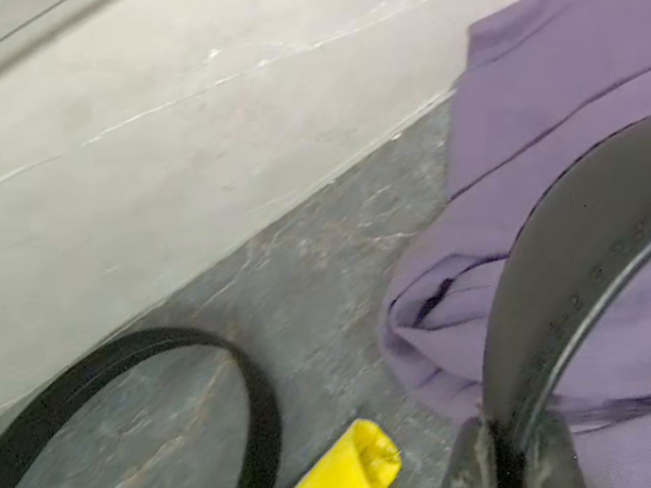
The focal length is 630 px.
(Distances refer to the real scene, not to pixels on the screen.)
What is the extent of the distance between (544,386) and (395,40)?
0.46m

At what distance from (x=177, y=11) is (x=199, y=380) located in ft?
0.82

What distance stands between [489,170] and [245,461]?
0.767ft

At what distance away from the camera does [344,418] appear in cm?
45.7

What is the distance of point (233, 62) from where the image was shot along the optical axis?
0.48m

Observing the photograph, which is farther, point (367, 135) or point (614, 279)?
point (367, 135)

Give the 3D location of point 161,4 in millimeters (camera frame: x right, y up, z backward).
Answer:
(-104, 150, -444)

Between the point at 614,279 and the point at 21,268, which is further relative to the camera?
the point at 21,268

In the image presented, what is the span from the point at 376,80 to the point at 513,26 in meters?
0.12

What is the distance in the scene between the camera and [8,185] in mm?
510

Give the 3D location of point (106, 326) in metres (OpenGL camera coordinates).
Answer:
(-0.168, -0.054, -0.623)

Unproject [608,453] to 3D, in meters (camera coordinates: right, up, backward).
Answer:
(0.146, -0.102, -0.327)

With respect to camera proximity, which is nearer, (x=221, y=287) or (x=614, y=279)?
(x=614, y=279)

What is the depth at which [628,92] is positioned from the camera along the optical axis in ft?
1.34

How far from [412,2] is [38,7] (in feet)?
0.80

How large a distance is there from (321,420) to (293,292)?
100mm

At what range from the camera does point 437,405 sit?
40.7cm

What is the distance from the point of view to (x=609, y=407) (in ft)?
1.13

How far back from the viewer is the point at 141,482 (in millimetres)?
521

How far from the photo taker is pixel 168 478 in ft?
1.68

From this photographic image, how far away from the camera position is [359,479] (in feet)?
1.34
